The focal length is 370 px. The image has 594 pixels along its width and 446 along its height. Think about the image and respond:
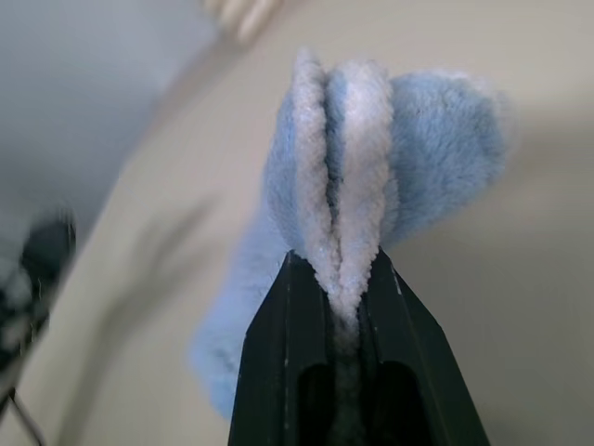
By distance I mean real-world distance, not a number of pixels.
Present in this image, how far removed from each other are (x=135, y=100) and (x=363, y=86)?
0.908 meters

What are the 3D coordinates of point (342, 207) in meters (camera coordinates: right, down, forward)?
(0.009, -0.003, 0.068)

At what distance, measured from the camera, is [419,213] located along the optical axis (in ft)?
0.271

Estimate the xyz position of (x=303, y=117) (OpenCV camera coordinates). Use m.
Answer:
(0.002, -0.019, 0.068)

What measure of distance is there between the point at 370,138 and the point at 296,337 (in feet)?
0.122

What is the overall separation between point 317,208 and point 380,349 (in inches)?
1.05

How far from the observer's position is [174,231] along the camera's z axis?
363 millimetres

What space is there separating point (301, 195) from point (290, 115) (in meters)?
0.016

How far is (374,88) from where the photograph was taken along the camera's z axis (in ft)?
0.226

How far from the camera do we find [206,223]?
317 millimetres

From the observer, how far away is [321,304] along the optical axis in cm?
6.4

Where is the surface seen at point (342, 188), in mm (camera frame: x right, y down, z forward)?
(9, -6, 68)

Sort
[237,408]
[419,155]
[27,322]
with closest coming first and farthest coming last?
1. [237,408]
2. [419,155]
3. [27,322]

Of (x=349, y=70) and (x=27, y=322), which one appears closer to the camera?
(x=349, y=70)

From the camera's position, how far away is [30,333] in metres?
0.239

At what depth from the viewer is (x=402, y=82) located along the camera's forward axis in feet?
0.271

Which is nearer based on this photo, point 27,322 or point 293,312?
point 293,312

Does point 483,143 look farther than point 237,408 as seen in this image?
Yes

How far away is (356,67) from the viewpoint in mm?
72

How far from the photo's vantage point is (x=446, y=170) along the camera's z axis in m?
0.080

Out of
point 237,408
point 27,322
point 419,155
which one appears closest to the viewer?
point 237,408

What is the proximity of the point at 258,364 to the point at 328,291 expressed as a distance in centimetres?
1.8
